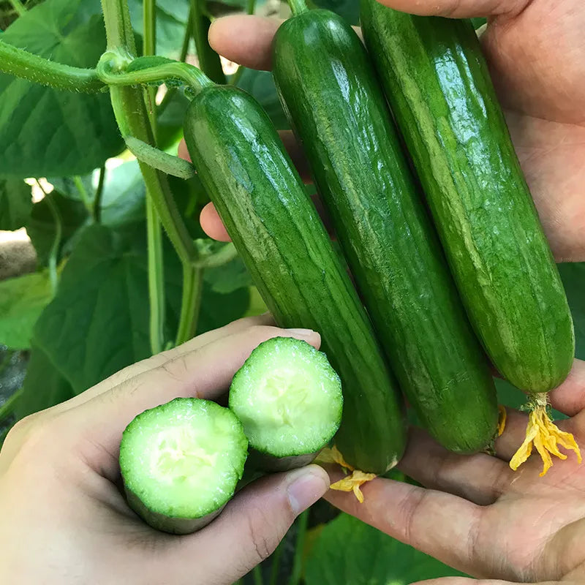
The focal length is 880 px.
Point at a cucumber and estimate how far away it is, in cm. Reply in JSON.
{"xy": [382, 227], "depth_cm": 28.7}
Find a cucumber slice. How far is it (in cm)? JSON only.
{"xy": [181, 463], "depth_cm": 21.9}
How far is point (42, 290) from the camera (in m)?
0.418
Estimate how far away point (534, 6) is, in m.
0.287
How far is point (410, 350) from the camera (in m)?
0.290
